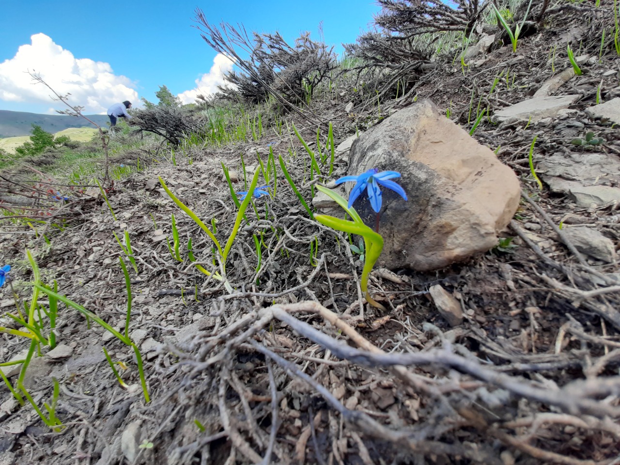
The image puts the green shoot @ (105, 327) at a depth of 18.1 cm.
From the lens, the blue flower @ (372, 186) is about 17.8 cm away.
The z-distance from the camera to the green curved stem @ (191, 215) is 23.3 cm.
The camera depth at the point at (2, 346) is 25.2 cm.
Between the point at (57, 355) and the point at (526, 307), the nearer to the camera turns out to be the point at (526, 307).
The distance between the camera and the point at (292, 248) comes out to 26.7 cm.
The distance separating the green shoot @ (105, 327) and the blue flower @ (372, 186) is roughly 17.7 cm.
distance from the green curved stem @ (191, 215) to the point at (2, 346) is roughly 19.5 cm
